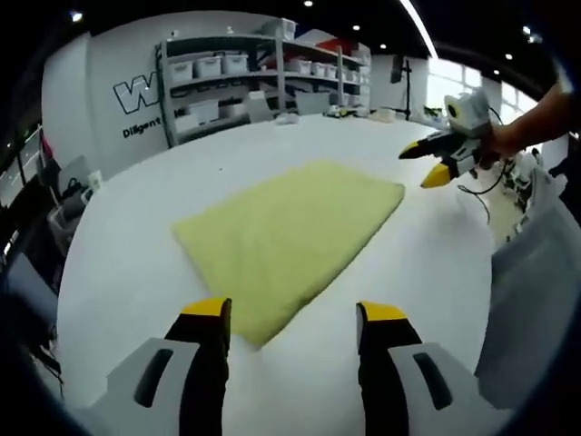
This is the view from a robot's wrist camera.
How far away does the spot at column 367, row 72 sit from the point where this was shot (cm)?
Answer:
Around 349 centimetres.
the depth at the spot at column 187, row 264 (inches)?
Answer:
Around 8 inches.
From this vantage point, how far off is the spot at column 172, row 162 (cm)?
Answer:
Around 58 centimetres.
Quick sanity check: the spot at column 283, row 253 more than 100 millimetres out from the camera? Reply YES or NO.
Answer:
YES.
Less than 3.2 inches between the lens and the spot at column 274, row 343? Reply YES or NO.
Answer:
NO.
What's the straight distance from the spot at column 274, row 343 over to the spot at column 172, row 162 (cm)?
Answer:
Around 69 centimetres.
